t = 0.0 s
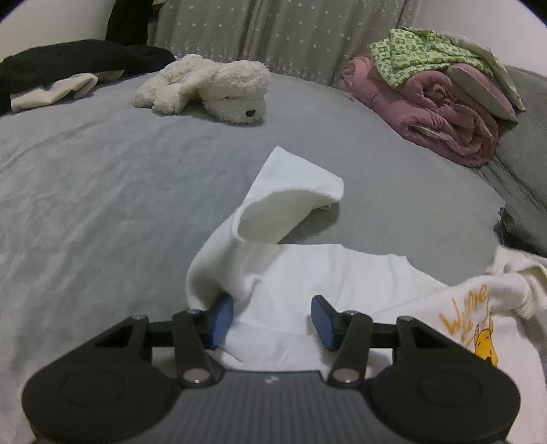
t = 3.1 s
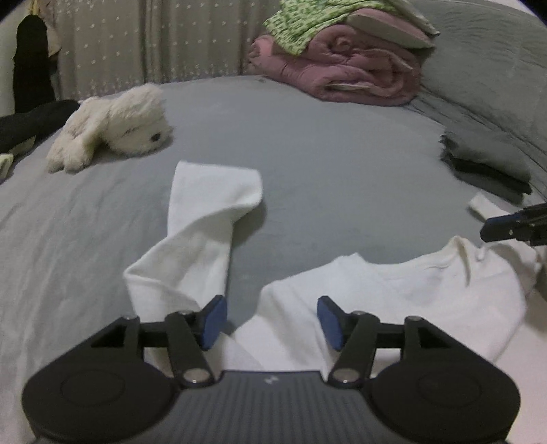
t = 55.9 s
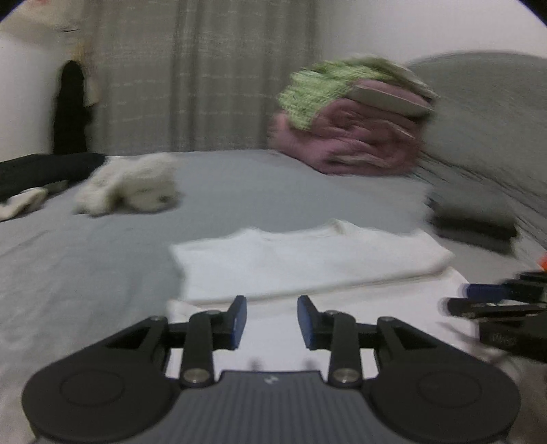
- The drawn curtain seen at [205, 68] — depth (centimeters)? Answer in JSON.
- {"result_cm": 186.2}
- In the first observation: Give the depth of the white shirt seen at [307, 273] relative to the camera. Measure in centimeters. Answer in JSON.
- {"result_cm": 19.4}
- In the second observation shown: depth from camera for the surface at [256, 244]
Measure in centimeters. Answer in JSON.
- {"result_cm": 22.9}
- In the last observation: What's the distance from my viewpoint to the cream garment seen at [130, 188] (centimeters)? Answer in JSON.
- {"result_cm": 45.4}
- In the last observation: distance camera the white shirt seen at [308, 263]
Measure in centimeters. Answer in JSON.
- {"result_cm": 30.9}
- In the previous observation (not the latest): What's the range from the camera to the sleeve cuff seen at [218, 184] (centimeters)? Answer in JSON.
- {"result_cm": 25.5}
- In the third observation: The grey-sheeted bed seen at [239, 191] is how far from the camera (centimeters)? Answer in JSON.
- {"result_cm": 62.1}
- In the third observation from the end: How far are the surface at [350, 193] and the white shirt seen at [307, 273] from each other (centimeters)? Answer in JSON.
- {"result_cm": 16.6}
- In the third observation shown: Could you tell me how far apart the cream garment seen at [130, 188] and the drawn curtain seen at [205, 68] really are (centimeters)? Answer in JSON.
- {"result_cm": 203.4}
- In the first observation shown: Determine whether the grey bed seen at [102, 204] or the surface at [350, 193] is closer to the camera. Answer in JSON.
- {"result": "grey bed seen at [102, 204]"}
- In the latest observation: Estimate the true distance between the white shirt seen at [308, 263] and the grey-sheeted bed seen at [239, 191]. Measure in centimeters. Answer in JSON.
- {"result_cm": 36.7}
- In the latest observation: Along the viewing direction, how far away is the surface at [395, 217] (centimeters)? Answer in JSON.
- {"result_cm": 51.7}
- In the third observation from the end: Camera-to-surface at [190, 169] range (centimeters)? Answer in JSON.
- {"result_cm": 26.7}
